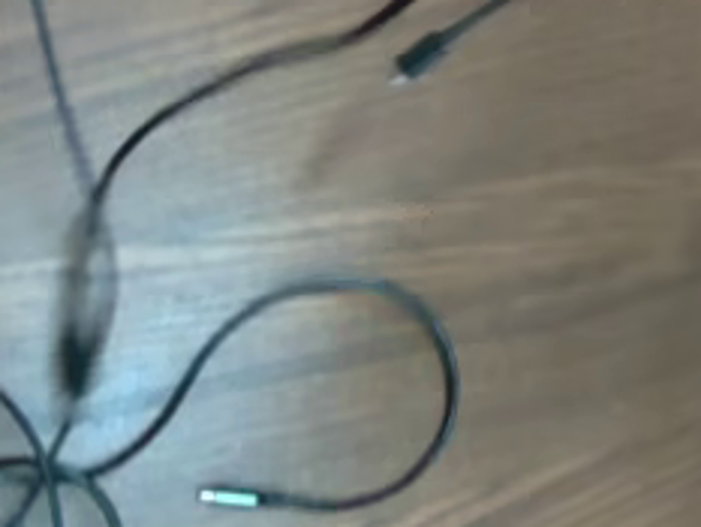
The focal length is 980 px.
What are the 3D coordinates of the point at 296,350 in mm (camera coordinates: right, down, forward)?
(-28, 46, 508)

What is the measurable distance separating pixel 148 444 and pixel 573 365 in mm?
247

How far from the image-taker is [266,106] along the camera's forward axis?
53.3 cm

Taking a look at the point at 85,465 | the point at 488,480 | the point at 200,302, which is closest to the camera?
the point at 85,465

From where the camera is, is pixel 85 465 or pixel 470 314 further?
pixel 470 314

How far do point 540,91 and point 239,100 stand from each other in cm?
18.6

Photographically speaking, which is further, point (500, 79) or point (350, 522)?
point (500, 79)

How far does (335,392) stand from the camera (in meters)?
0.511

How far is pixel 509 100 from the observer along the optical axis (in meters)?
0.589

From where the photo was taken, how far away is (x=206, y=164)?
20.24 inches

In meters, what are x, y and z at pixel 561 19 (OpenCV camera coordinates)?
(0.128, -0.147, 0.615)

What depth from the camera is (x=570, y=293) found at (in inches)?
22.62

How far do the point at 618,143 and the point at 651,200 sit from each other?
41 mm

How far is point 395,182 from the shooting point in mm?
550

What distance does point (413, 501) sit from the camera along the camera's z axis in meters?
0.512

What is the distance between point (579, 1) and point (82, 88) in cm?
31.1

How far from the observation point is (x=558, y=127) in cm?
59.7

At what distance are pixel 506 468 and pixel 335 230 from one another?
16.2 cm

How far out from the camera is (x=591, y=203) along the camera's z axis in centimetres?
59.3

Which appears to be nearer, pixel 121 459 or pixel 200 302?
pixel 121 459

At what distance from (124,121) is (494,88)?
218 mm

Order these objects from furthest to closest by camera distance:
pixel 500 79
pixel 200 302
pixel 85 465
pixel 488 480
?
1. pixel 500 79
2. pixel 488 480
3. pixel 200 302
4. pixel 85 465

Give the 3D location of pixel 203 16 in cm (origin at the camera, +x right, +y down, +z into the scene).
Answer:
(-7.8, -12.9, 53.2)
